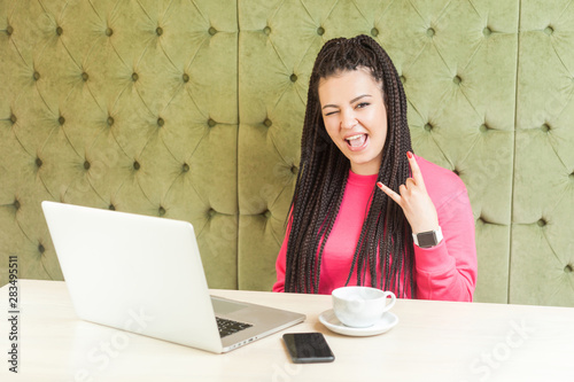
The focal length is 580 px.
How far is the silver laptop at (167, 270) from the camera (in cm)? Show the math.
Opposite edges: (55, 253), (305, 316)
Real size ≈ 38.4 cm
Apparent size = √((305 - 55)² + (316 - 253)²) = 258 px
Distance from the camera = focal length · real size / apparent size = 580 · 38.4 / 258 = 86.3 cm
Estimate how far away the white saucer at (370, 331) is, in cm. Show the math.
Opposite edges: (318, 319), (398, 323)
Real size ≈ 12.1 cm
Apparent size = √((398 - 318)² + (323 - 319)²) = 80 px
Distance from the camera = focal length · real size / apparent size = 580 · 12.1 / 80 = 87.7 cm
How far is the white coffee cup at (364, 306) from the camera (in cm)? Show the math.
Opposite edges: (332, 301), (395, 301)
Real size ≈ 9.5 cm
Apparent size = 395 - 332 = 63 px
Distance from the camera = focal length · real size / apparent size = 580 · 9.5 / 63 = 87.5 cm
